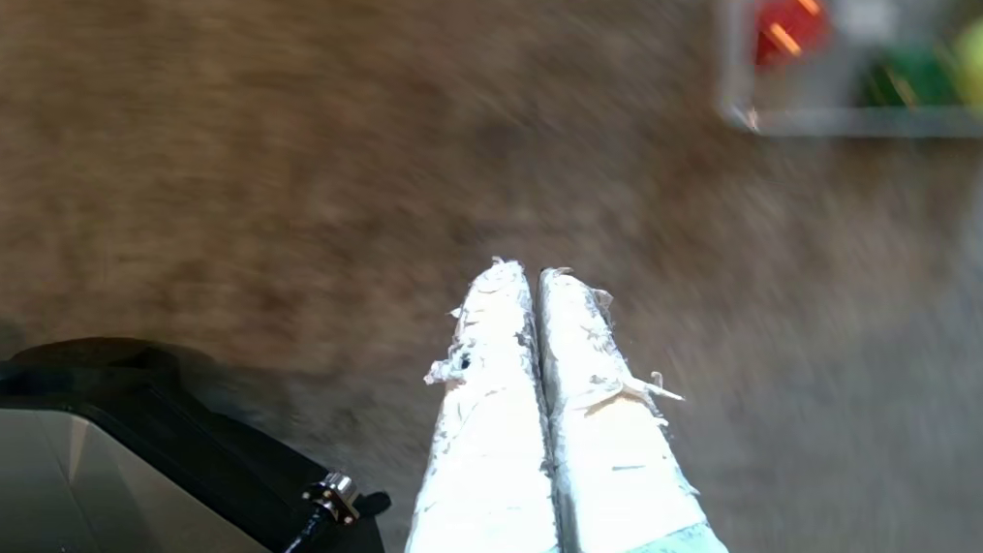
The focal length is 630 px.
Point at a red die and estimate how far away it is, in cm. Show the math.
Pixel: (787, 22)
Endpoints: (755, 37), (823, 4)
Size in the image = sqrt((823 - 755)^2 + (37 - 4)^2) = 76 px
Actual size ≈ 5.3 cm
Depth = focal length * actual size / size in the image = 630 * 5.3 / 76 = 43.9 cm
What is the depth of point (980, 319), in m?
0.559
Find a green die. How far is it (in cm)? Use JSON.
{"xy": [905, 76], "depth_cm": 46.3}
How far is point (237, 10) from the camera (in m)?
0.512
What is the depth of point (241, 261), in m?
0.559
